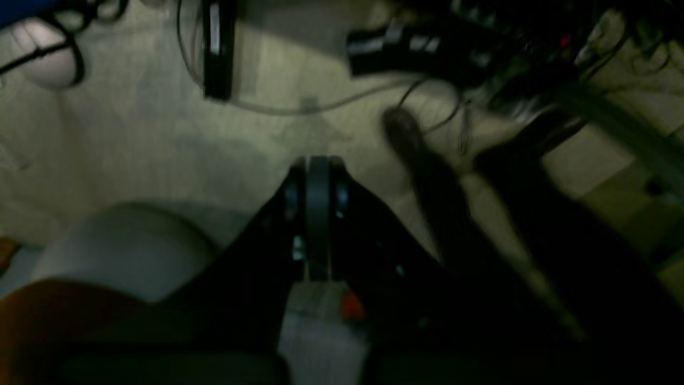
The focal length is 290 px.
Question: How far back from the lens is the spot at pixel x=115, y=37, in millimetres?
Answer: The spot at pixel x=115, y=37 sits about 166 millimetres away.

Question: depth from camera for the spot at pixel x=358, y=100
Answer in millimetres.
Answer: Depth: 182 millimetres.

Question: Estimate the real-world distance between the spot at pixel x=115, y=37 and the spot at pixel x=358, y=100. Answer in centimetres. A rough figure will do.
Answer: 15 centimetres or so.

